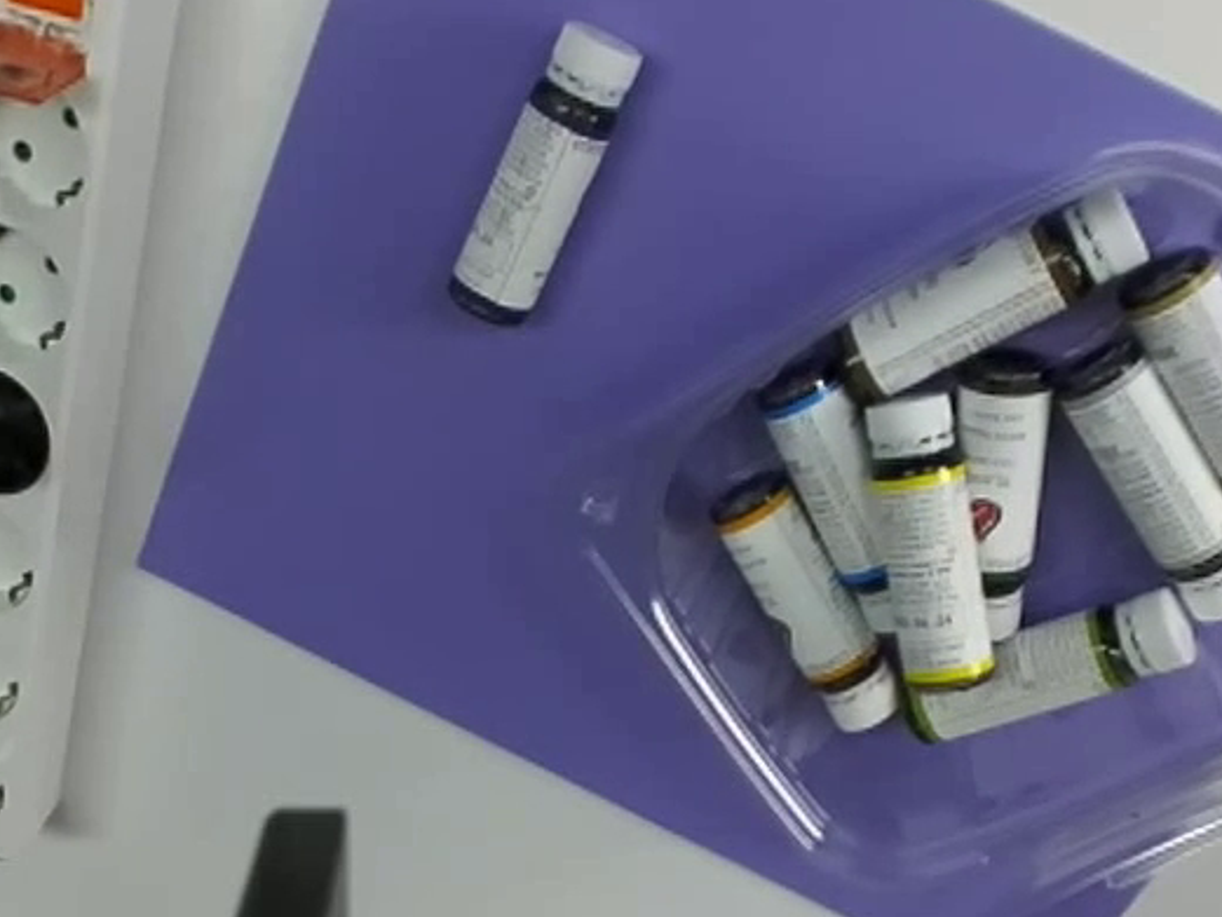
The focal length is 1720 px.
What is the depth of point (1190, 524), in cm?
45.6
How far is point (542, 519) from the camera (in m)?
0.53
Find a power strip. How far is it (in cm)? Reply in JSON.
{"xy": [90, 303], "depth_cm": 49.5}
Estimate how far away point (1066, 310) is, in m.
0.46
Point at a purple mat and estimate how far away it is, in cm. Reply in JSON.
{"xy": [338, 350], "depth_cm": 51.5}
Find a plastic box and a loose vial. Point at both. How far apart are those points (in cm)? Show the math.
Plastic box: pixel (782, 786), depth ≈ 54.6 cm
Loose vial: pixel (533, 186), depth ≈ 45.9 cm
Offset across the image ≈ 18.4 cm
Depth offset = 54.6 − 45.9 = 8.7 cm
Total distance = √(offset across the image² + depth offset²) = √(18.4² + 8.7²) = 20.4 cm
